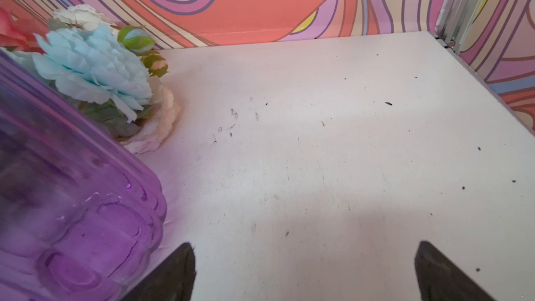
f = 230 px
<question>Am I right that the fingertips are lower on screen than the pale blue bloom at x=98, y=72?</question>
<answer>Yes</answer>
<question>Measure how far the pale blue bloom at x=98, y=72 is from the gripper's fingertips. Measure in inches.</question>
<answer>Approximately 7.1 in</answer>
